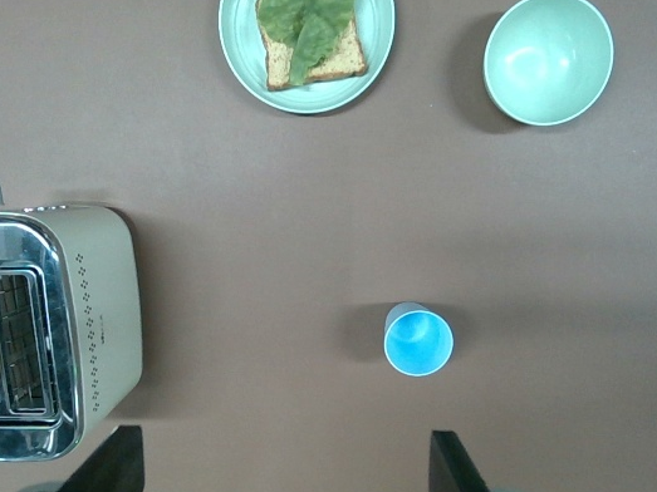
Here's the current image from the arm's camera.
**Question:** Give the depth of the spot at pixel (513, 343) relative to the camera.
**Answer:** 62.6 centimetres

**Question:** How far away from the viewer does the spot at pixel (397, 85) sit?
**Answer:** 58.9 centimetres

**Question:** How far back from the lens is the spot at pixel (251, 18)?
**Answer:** 57.4 centimetres

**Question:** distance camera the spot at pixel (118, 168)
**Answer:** 60.8 centimetres

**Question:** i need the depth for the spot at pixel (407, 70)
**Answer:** 58.7 centimetres

